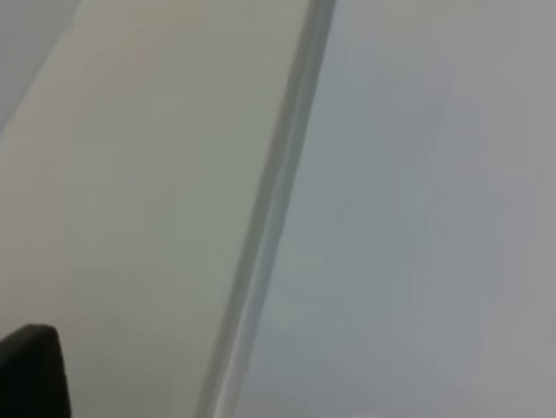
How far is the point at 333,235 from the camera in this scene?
0.463 meters

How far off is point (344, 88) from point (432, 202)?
12.5 centimetres

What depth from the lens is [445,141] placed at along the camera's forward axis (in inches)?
18.84

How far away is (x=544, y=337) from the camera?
40.1cm

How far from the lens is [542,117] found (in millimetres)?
471

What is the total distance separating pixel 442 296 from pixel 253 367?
133mm

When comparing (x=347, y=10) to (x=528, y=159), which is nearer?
(x=528, y=159)

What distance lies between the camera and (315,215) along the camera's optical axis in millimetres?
473

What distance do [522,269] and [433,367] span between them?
8.6 cm

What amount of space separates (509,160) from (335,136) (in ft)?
0.418

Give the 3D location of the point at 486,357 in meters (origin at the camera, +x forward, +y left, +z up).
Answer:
(0.403, -0.129, -0.092)

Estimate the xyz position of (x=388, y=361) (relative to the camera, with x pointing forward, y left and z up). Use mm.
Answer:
(415, -71, -97)

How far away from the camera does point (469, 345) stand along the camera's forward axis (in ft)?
1.342

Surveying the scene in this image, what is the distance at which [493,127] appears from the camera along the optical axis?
476 millimetres

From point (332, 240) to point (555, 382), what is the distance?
0.546 ft

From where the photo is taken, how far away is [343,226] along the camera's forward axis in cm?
46.5

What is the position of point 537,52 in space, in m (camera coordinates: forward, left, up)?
(0.498, -0.197, 0.118)

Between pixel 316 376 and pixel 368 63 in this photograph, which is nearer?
pixel 316 376

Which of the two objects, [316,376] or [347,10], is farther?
[347,10]

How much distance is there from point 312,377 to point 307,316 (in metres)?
0.041

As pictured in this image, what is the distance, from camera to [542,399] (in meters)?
0.386
